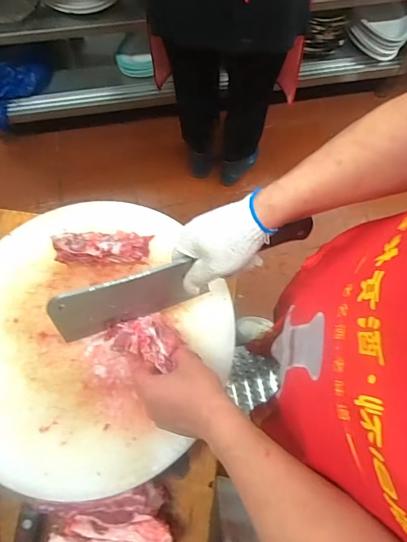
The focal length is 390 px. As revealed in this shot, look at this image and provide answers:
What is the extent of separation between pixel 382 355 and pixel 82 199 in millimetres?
1592

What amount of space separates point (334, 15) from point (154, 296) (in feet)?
4.52

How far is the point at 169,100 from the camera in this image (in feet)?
5.06

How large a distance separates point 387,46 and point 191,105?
0.79 meters

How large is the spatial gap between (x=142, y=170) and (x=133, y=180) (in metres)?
0.06

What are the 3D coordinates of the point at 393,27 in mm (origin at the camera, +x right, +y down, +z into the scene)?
(763, -978, 1497)

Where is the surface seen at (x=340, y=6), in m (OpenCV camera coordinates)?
(0.484, -0.937, 1.319)

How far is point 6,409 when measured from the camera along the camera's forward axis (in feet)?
1.81

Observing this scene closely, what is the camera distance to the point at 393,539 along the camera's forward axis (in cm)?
31.5

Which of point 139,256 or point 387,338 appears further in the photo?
point 139,256

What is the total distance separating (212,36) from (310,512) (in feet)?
3.20

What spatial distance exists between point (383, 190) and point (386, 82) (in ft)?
5.04

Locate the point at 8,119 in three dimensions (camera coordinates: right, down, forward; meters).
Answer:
(-0.801, -0.624, 1.590)

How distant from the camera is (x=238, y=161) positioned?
1.46 metres

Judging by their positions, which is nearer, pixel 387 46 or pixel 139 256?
pixel 139 256

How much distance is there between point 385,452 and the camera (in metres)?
0.27

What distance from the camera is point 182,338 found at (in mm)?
573

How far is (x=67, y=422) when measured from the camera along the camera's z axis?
1.792 feet

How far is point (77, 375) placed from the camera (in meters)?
0.56

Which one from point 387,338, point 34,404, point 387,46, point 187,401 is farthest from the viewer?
point 387,46

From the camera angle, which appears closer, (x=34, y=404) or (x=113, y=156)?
(x=34, y=404)

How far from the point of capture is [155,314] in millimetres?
561

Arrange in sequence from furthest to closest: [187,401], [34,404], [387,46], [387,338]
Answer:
[387,46] → [34,404] → [187,401] → [387,338]
